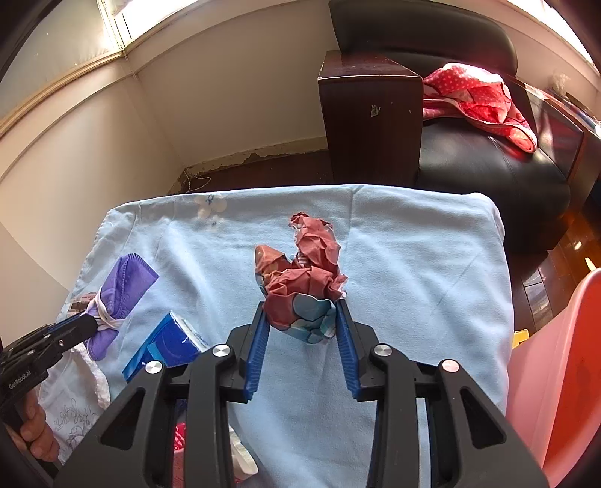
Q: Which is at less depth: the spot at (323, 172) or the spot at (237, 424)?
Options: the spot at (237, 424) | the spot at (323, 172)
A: the spot at (237, 424)
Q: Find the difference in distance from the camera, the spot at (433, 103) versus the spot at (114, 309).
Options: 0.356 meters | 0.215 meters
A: 0.356 meters
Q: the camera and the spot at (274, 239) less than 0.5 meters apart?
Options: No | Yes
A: Yes
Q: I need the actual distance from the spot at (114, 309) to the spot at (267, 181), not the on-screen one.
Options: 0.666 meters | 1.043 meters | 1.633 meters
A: 1.043 meters
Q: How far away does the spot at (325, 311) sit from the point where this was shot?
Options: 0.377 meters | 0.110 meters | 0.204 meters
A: 0.110 meters
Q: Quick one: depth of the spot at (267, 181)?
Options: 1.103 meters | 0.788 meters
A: 1.103 meters
